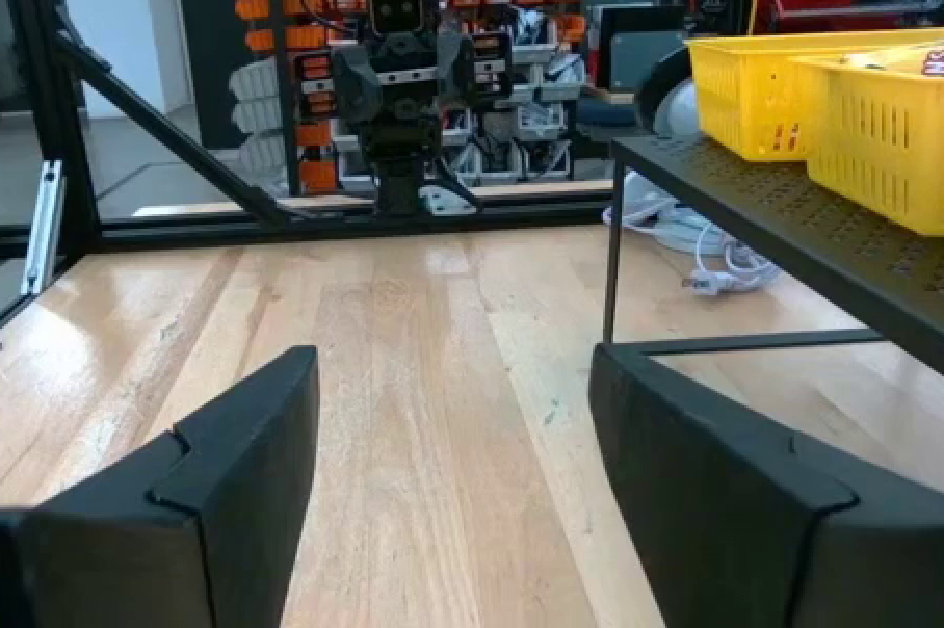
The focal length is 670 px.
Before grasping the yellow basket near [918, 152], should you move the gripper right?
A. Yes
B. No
A
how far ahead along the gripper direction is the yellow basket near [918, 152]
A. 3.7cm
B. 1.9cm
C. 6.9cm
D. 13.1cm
D
